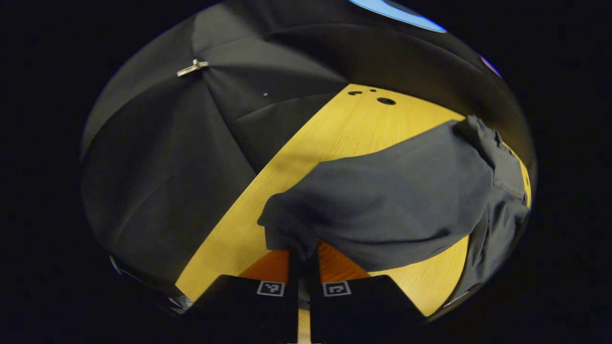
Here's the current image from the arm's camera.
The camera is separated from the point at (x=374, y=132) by 24.6 centimetres.
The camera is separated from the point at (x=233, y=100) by 37.5 centimetres.
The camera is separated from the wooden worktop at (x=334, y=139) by 24.3 centimetres.
